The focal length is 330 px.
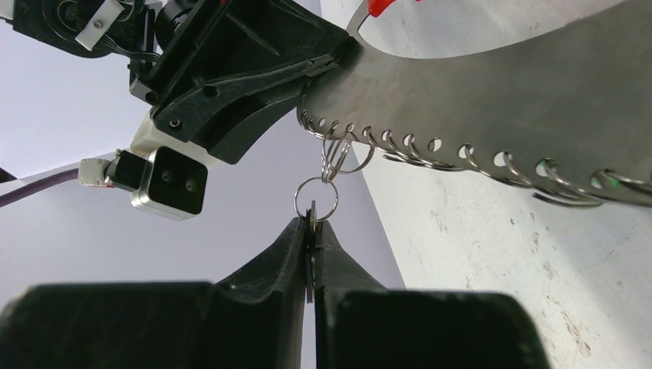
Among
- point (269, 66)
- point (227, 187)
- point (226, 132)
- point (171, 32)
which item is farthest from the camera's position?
point (227, 187)

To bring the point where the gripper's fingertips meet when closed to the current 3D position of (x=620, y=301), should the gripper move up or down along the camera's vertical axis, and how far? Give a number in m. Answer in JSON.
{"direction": "down", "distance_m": 0.030}

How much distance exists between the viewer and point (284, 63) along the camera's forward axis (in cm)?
16.1

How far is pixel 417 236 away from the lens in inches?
17.33

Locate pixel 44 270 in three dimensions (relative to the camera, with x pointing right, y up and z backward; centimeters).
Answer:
(-62.0, -18.2, -72.8)

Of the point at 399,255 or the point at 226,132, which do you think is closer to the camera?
the point at 226,132

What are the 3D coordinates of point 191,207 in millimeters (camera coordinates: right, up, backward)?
(-95, -13, -237)

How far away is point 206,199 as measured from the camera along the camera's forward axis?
792 millimetres

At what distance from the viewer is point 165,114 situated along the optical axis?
0.187 meters

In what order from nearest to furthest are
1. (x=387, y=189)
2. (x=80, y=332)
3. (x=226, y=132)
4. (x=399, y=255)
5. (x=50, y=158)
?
(x=80, y=332)
(x=226, y=132)
(x=387, y=189)
(x=399, y=255)
(x=50, y=158)

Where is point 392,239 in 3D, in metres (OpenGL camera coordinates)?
(0.132, -0.098, -0.645)

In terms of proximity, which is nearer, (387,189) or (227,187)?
(387,189)

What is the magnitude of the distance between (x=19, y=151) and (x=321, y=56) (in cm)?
102.2

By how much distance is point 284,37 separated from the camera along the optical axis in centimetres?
16.5

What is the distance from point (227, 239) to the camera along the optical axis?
744 millimetres

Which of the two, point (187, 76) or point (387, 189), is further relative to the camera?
point (387, 189)

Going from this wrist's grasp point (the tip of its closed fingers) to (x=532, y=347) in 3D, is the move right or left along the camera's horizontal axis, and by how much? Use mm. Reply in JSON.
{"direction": "right", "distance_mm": 24}

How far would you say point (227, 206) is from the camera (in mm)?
783

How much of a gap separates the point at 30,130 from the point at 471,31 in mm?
990

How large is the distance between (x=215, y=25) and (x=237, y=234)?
61.4 cm

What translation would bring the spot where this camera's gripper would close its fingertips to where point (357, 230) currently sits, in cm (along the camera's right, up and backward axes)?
(8.0, -7.5, -59.0)

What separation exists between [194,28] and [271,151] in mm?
659

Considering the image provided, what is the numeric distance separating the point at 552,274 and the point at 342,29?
0.165 m

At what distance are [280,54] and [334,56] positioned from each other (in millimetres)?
31

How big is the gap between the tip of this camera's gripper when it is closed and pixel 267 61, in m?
0.087

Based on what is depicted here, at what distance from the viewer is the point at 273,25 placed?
17.2cm

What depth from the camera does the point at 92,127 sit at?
2.688ft
